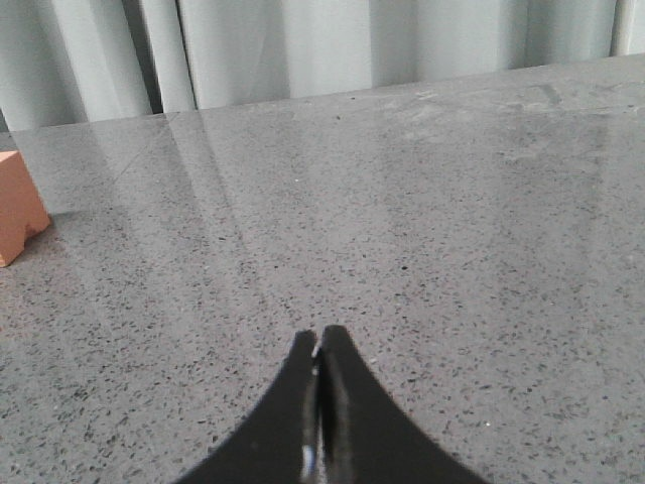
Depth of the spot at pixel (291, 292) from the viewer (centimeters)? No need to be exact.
about 27 cm
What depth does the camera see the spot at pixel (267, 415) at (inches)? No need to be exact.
about 3 in
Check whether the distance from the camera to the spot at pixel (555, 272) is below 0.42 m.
yes
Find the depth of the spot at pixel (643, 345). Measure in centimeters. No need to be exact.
about 20 cm
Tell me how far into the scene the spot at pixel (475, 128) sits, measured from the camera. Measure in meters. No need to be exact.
about 0.46 m
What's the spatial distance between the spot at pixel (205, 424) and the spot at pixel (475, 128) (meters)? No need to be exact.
about 0.36 m
